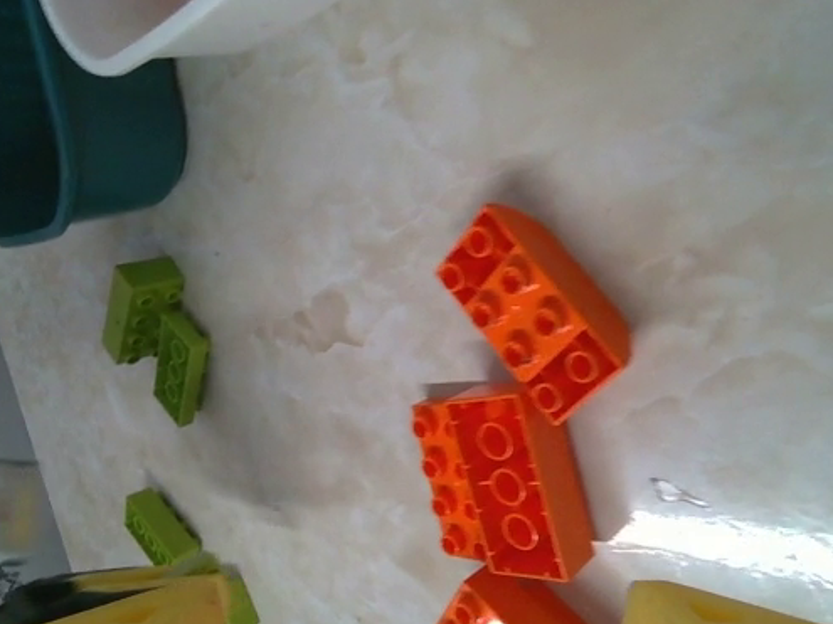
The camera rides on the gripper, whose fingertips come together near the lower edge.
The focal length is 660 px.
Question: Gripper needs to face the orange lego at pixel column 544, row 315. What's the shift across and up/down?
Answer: right 3.6 cm, up 0.1 cm

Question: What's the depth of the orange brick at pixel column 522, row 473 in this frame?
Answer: 21.3 cm

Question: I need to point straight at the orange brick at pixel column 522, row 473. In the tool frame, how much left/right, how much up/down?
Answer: right 3.3 cm, down 5.2 cm

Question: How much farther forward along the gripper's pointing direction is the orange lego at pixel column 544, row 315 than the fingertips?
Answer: 11.0 cm

